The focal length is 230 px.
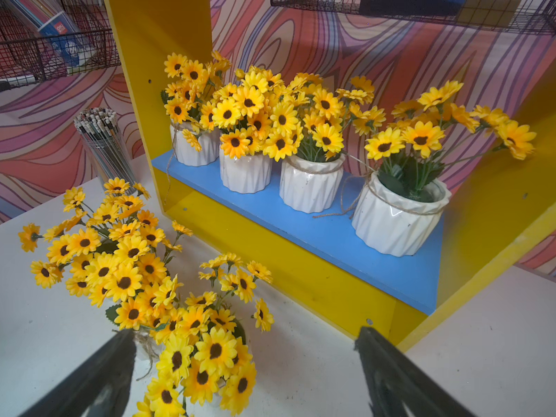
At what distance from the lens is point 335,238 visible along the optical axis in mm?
348

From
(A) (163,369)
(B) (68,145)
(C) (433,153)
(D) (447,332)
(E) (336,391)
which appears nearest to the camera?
(A) (163,369)

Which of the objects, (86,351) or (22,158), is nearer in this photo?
(86,351)

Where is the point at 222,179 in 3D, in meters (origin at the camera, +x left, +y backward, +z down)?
(0.100, -0.401, -0.047)

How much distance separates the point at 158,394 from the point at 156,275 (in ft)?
0.378

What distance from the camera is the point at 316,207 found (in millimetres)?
371

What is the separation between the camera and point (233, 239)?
491mm

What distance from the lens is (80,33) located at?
0.375 m

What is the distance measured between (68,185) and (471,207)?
85.6 cm

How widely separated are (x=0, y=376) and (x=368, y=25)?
2.702ft

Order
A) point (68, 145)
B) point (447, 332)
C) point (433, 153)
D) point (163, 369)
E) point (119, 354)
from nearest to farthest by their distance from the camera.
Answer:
1. point (119, 354)
2. point (163, 369)
3. point (433, 153)
4. point (447, 332)
5. point (68, 145)

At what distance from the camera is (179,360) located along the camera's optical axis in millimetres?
206

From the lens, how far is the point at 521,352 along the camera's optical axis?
430mm

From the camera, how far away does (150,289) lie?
0.820 feet

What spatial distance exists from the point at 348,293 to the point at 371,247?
14.0 centimetres

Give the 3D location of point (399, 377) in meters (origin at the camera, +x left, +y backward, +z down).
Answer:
(-0.036, -0.075, 0.047)

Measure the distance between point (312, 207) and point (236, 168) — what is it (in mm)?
131

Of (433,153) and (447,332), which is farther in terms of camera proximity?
(447,332)

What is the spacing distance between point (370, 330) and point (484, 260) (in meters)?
0.205

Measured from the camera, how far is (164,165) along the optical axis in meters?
0.426

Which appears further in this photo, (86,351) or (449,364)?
(449,364)

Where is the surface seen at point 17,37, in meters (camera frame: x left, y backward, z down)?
(0.482, -0.373, -0.297)

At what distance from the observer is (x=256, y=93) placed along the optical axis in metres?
0.284
